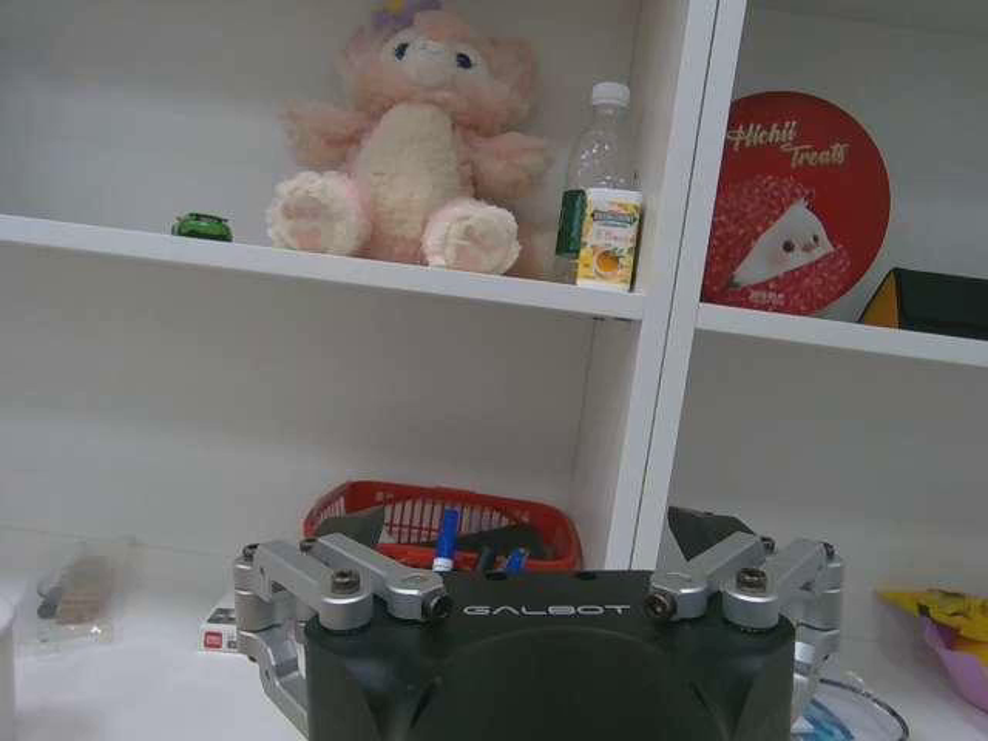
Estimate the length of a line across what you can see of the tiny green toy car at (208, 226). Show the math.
True size: about 4.4 cm
Opposite edges: (173, 222), (230, 229)
Apparent size = sqrt((230 - 173)^2 + (229 - 222)^2) = 57 px
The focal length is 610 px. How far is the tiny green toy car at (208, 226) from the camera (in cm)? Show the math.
Depth = focal length * true size / apparent size = 610 * 4.4 / 57 = 47.1 cm
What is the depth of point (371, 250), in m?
0.539
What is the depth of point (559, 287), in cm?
43.3
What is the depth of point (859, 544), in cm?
69.8
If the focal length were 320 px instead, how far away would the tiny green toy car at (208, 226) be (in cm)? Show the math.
Depth = focal length * true size / apparent size = 320 * 4.4 / 57 = 24.7 cm
